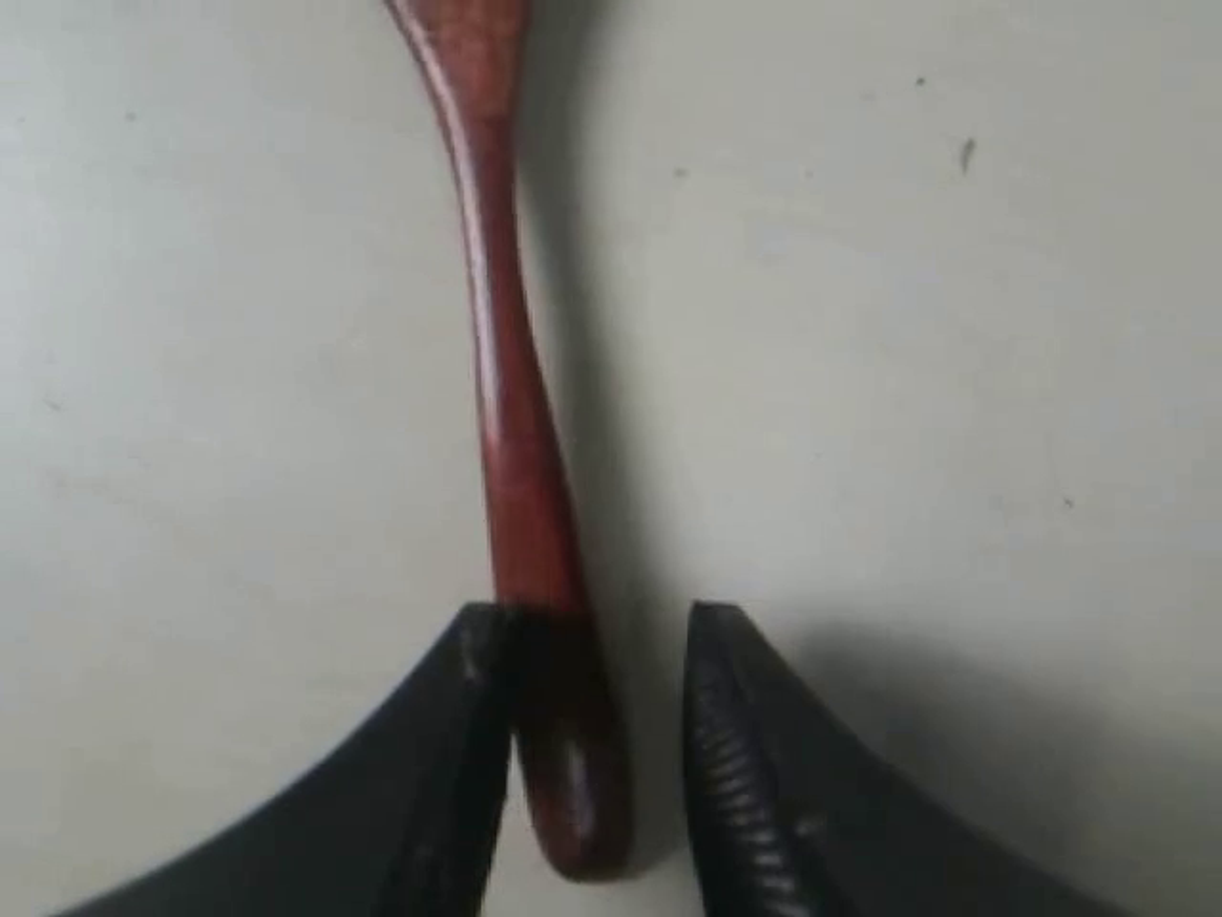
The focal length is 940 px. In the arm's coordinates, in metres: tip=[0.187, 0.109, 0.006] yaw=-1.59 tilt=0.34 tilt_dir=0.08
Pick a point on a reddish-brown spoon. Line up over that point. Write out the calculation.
Reddish-brown spoon: at (464, 42)
Where the gripper would land: (605, 652)
Offset right in the image ≈ -0.022 m
Offset up in the image ≈ 0.082 m
Image right, in the arm's axes = (cos(yaw), sin(yaw)) = (cos(-1.59), sin(-1.59)) = (-0.019, -1.000)
Image up, in the arm's axes = (-sin(yaw), cos(yaw)) = (1.000, -0.019)
Move = offset right * image right + offset up * image up = -0.022 * (-0.019, -1.000) + 0.082 * (1.000, -0.019) = (0.082, 0.020) m
Target = tip + move = (0.187, 0.109) + (0.082, 0.020) = (0.269, 0.129) m
Distance to move = sqrt(0.082^2 + 0.020^2) = 0.084 m
Lined up before the move (within 0.02 m)? 0.084 >= 0.02, so no
